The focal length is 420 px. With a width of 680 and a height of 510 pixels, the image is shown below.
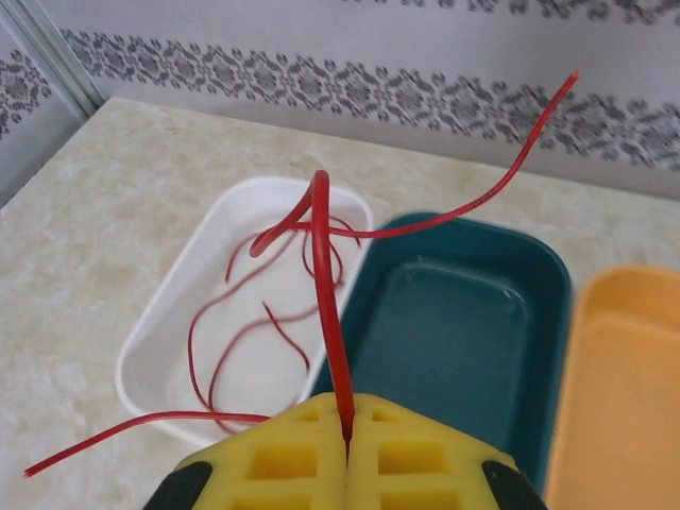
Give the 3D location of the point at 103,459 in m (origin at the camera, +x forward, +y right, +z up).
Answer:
(0.355, -0.203, -0.172)

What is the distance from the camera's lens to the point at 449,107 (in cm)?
44.1

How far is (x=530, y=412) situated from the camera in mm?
304

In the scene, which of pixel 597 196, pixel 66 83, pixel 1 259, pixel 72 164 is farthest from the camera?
pixel 66 83

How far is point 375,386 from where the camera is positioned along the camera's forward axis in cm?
35.8

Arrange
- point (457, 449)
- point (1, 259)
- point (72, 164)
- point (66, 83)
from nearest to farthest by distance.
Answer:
point (457, 449)
point (1, 259)
point (72, 164)
point (66, 83)

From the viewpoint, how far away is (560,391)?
0.917 feet

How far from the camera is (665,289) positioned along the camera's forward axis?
323 mm

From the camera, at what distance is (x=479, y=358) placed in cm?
36.0

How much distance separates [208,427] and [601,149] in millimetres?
455

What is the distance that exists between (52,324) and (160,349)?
0.156 m

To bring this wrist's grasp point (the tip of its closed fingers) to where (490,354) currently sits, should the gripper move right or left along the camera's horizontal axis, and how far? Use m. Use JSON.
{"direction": "right", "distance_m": 0.129}

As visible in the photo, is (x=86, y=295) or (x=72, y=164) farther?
(x=72, y=164)

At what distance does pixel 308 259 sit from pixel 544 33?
0.292m

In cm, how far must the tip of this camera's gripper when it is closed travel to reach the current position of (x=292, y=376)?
28.7

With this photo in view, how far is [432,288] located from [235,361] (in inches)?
7.77

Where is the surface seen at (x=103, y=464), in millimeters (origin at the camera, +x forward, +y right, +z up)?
(353, -202, -175)

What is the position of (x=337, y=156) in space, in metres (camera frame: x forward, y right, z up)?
(0.516, -0.004, 0.127)

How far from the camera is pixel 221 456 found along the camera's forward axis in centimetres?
6.6

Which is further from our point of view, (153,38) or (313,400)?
(153,38)

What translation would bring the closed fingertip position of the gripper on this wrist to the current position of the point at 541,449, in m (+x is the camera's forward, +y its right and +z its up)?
(0.171, 0.127, -0.086)

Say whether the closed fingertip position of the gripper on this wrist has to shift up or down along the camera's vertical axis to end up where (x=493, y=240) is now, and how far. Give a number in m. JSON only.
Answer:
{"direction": "up", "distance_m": 0.052}

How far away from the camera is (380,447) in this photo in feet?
0.230

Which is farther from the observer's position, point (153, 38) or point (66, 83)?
point (66, 83)

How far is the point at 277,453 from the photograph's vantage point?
7.2 centimetres

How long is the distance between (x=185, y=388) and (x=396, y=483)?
1.184 ft

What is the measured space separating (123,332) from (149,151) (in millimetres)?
266
